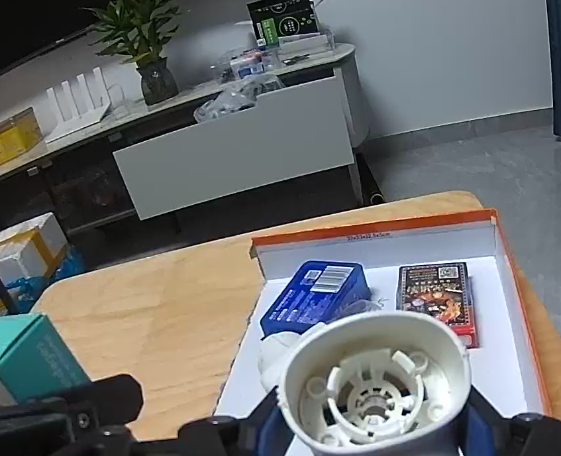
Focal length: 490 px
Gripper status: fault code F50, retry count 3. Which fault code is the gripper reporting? The gripper is reporting fault code F50.
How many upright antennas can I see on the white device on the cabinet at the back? There are four upright antennas on the white device.
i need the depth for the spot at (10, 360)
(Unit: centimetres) 14 cm
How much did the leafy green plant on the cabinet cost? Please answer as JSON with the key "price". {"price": "can't tell from the photo"}
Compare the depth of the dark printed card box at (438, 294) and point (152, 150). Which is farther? point (152, 150)
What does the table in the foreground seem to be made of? Light-coloured wood
